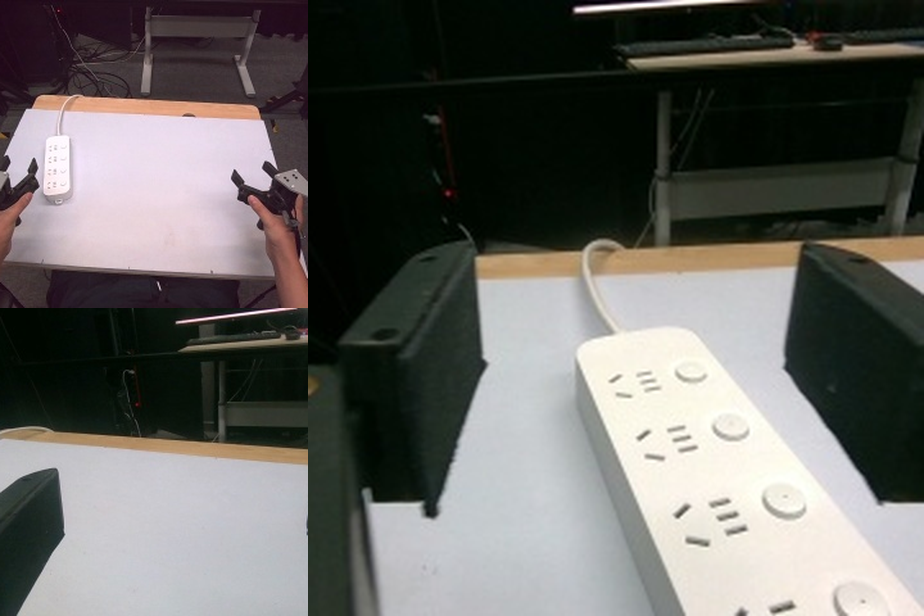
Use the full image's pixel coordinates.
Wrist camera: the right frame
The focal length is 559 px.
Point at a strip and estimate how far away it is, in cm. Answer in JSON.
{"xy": [725, 473], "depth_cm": 21.3}
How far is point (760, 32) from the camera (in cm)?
160.8
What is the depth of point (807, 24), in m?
1.918
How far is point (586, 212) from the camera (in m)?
2.159
